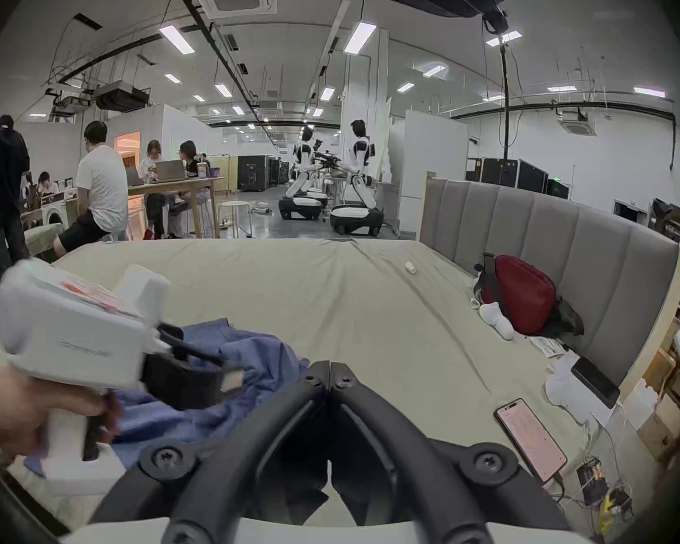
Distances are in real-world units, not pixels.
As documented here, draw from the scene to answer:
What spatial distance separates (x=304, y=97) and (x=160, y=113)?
4.908 metres

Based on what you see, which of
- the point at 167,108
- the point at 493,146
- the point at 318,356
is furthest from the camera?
the point at 493,146

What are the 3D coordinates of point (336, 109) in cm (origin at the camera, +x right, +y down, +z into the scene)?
(-9.5, -566.3, 683.1)

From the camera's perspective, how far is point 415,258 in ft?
3.075

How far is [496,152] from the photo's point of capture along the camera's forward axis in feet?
17.677

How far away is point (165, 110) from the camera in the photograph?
423.9 cm

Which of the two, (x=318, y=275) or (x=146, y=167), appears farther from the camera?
(x=146, y=167)

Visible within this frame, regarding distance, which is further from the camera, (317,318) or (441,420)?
(317,318)

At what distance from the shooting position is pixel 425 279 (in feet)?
2.469

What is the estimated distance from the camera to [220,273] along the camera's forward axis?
685 mm

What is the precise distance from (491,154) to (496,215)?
7268mm

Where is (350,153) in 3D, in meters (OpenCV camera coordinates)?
(0.142, -1.504, 2.701)

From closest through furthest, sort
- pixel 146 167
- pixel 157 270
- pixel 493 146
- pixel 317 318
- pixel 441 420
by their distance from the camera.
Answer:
1. pixel 441 420
2. pixel 317 318
3. pixel 157 270
4. pixel 146 167
5. pixel 493 146

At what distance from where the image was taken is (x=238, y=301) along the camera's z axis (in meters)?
0.551

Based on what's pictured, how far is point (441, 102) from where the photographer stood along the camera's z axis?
6382 millimetres

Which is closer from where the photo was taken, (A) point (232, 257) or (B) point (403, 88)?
(A) point (232, 257)

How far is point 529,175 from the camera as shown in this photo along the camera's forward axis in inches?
109.87

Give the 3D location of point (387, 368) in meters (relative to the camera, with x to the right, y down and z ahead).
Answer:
(0.086, 0.175, 0.395)

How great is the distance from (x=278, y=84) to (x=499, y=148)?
24.612 ft

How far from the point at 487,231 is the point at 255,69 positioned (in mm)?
8504

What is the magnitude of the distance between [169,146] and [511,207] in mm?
7795

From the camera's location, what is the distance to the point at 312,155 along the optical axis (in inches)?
129.80

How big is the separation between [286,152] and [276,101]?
210.0cm
